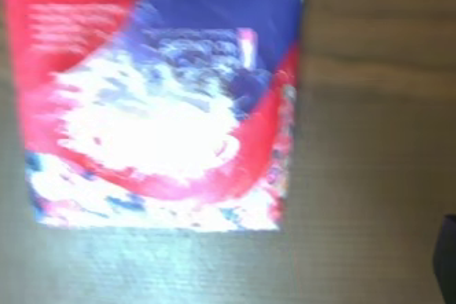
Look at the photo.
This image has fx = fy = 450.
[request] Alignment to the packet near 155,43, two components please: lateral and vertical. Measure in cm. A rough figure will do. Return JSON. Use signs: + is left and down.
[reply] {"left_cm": 2, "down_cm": -2}
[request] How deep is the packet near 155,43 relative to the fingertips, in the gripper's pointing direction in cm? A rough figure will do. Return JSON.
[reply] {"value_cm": 11}
